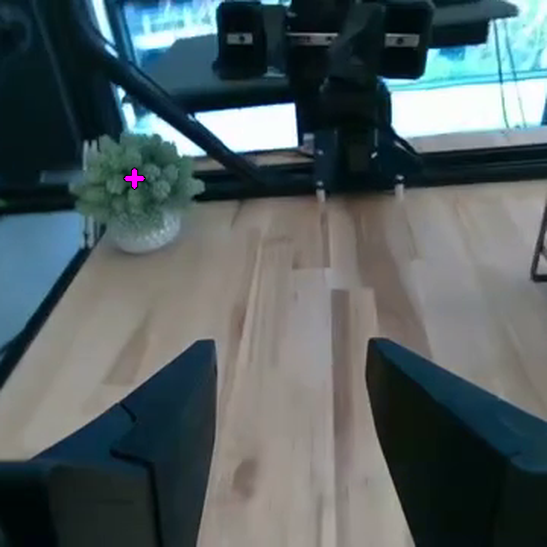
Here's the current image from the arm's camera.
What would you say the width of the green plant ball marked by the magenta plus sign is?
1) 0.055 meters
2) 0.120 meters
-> 2) 0.120 meters
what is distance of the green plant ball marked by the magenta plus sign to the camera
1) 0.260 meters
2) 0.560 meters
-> 2) 0.560 meters
